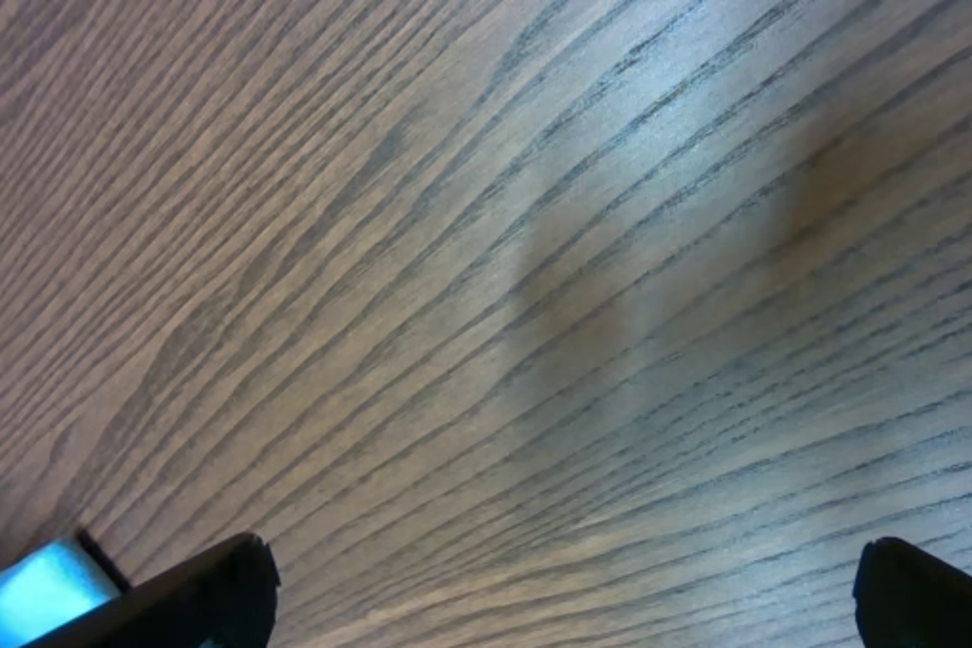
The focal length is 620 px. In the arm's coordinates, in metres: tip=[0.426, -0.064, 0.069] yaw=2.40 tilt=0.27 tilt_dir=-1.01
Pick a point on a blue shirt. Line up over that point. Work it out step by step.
Blue shirt: at (14, 593)
Where the gripper would land: (638, 378)
Offset right in the image ≈ -0.258 m
Offset up in the image ≈ -0.127 m
Image right, in the arm's axes = (cos(yaw), sin(yaw)) = (cos(2.40), sin(2.40)) = (-0.737, 0.675)
Image up, in the arm's axes = (-sin(yaw), cos(yaw)) = (-0.675, -0.737)
Move = offset right * image right + offset up * image up = -0.258 * (-0.737, 0.675) + (-0.127) * (-0.675, -0.737) = (0.276, -0.081) m
Goal = tip + move = (0.426, -0.064) + (0.276, -0.081) = (0.702, -0.145) m
Distance to move = sqrt(0.276^2 + (-0.081)^2) = 0.288 m
Lined up before moving (within 0.02 m)? 0.288 >= 0.02, so no
